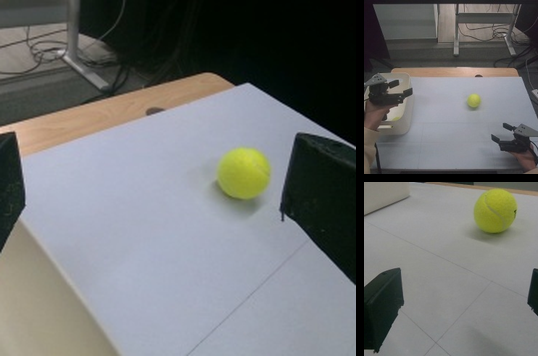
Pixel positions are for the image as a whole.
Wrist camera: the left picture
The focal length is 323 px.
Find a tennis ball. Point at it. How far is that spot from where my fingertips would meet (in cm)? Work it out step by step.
Where the fingertips would meet: at (147, 163), depth ≈ 10.8 cm
Tennis ball: at (243, 172), depth ≈ 39.1 cm
Ahead = object depth − fingertip depth = 39.1 − 10.8 = 28.3 cm
Right of the fingertips ≈ 13.0 cm
Down from the fingertips ≈ -0.2 cm
Total distance = √(ahead² + right² + down²) = √(28.3² + 13.0² + (-0.2)²) = 31.1 cm
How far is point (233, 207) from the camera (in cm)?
42.0
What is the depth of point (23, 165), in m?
0.41
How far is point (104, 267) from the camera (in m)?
0.32
